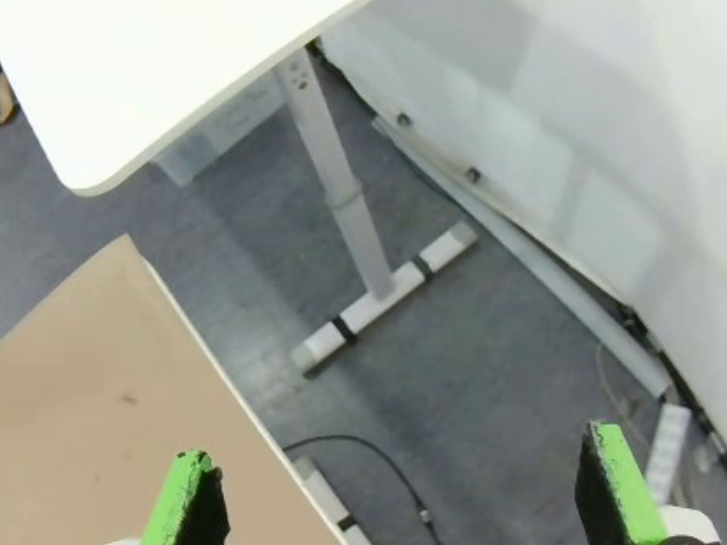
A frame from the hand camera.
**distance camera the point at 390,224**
1.55m

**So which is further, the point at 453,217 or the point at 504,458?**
the point at 453,217

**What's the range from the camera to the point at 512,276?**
1.48m

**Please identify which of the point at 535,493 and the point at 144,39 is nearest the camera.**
the point at 144,39

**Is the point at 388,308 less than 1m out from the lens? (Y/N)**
N

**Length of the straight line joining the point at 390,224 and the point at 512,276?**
0.32m

